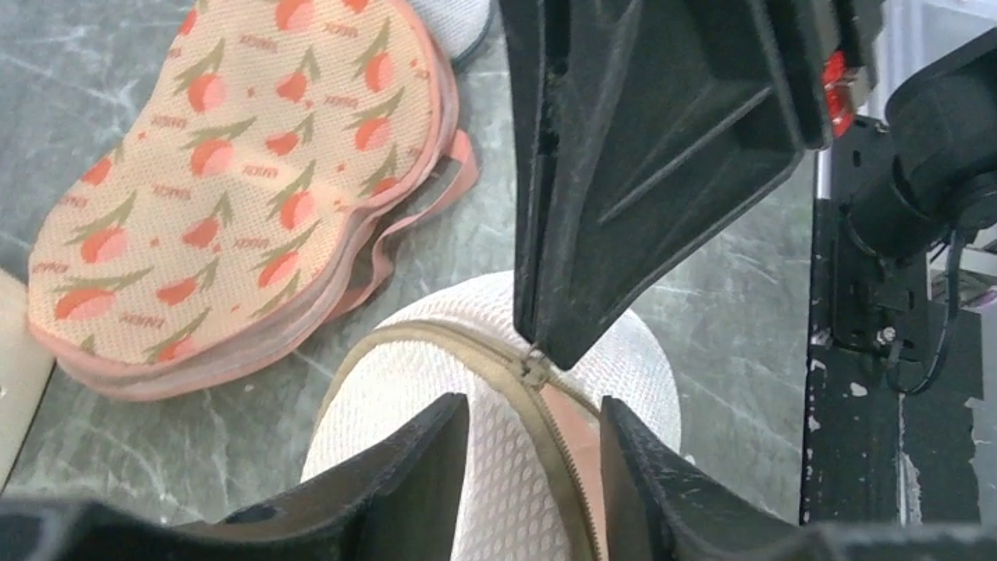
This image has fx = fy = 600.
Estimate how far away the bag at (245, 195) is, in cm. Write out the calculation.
Real size ≈ 18.9 cm
Edge pixels: (146, 105), (362, 302)
Size in the image = √((362 - 146)² + (302 - 105)²) = 292 px
Depth = focal length × real size / size in the image = 600 × 18.9 / 292 = 38.8 cm
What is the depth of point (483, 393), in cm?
15.5
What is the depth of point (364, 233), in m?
0.38
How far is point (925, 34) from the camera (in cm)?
52.9
